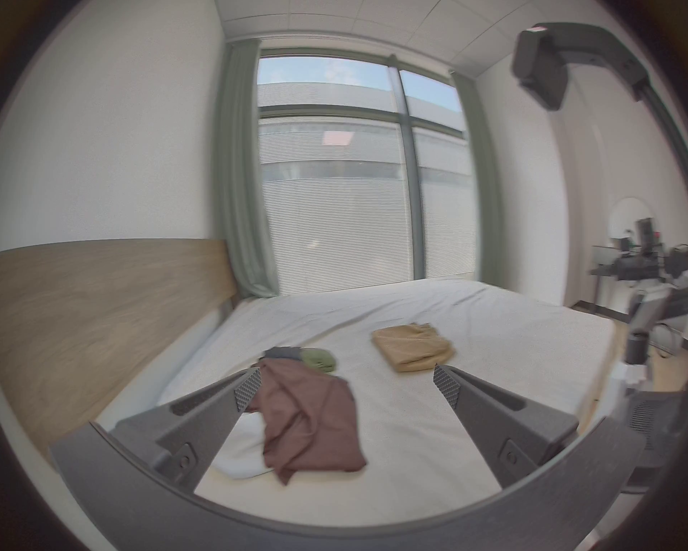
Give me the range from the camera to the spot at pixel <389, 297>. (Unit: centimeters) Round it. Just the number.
122
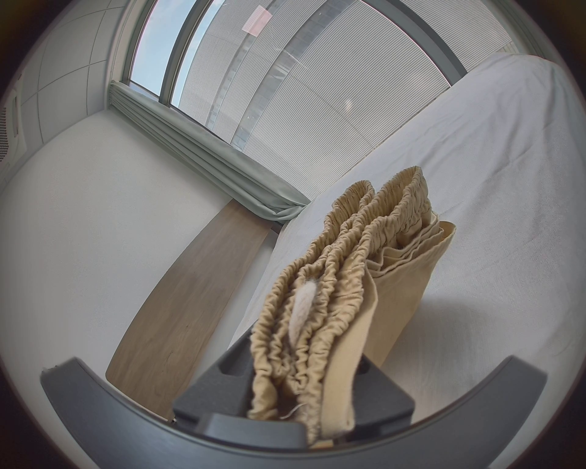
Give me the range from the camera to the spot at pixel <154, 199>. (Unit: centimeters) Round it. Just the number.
88
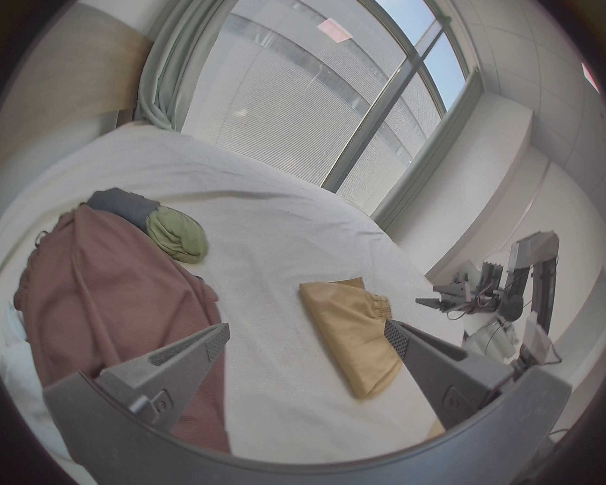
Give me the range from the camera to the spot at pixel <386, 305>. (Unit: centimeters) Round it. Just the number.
40
